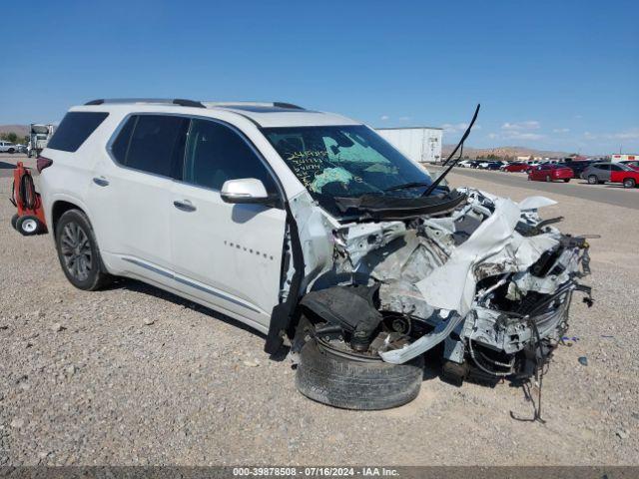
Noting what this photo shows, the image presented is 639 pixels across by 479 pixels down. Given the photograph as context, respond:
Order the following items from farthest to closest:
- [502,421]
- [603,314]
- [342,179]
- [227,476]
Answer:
1. [603,314]
2. [342,179]
3. [502,421]
4. [227,476]

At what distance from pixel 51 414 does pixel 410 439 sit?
2191 millimetres

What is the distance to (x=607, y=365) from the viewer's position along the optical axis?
441 centimetres

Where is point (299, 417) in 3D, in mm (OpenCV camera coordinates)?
(-129, 1120, 3553)

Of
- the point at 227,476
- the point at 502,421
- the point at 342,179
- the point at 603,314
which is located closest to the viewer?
the point at 227,476

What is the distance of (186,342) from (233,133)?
173 centimetres

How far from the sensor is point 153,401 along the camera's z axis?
12.0 ft

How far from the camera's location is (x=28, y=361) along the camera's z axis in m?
4.16

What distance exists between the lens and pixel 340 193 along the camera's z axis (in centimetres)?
411

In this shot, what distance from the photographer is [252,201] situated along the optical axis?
12.4 ft

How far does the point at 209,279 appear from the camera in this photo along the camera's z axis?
435 cm

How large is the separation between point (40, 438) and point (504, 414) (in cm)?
282

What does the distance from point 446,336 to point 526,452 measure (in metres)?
0.78

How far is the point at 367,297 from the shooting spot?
3656 millimetres

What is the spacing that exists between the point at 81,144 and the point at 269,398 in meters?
3.39

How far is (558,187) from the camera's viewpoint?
109 feet

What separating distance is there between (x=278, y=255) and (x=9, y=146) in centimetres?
6410

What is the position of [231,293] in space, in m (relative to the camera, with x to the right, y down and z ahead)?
(-0.66, 0.41, 4.24)

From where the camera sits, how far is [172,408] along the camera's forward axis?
3.60 meters

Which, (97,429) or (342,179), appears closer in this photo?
(97,429)

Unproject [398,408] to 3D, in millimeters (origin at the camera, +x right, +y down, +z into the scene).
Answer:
(520, 1108, 3701)

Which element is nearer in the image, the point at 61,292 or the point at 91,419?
the point at 91,419

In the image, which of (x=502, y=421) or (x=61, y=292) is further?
(x=61, y=292)
